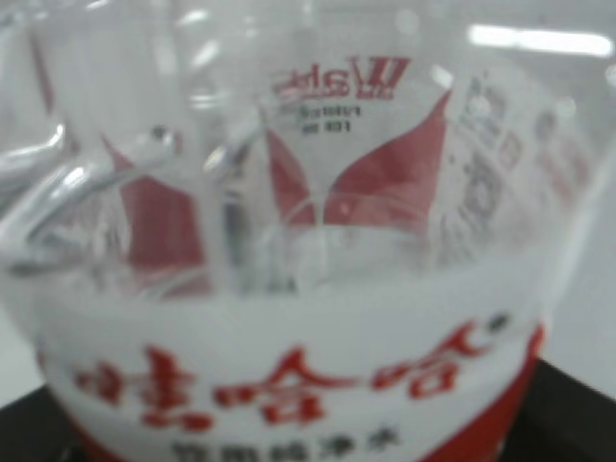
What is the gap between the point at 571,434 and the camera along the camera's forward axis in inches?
2.31

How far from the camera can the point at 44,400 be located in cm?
7.1

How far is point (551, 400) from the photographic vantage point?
0.068 meters

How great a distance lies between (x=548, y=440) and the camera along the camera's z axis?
0.057m

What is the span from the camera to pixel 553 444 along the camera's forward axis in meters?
0.056

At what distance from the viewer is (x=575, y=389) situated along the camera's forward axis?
0.072 meters

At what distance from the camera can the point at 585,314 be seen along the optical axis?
0.207 m
